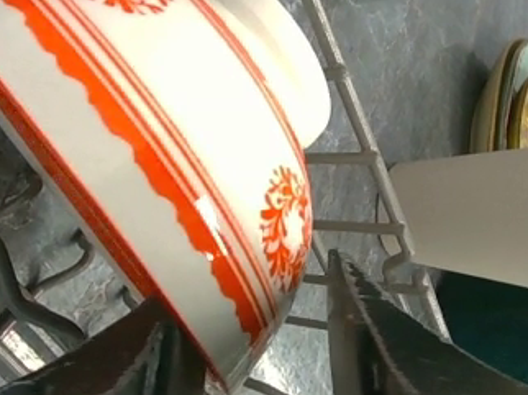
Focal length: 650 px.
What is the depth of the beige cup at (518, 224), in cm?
34.9
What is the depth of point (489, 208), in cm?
33.8
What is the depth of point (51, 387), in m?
0.075
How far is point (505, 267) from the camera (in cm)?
34.4
